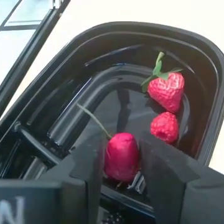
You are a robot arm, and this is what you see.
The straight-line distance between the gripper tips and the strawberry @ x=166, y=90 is 9.4 centimetres.
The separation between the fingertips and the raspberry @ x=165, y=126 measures 7.4 centimetres.
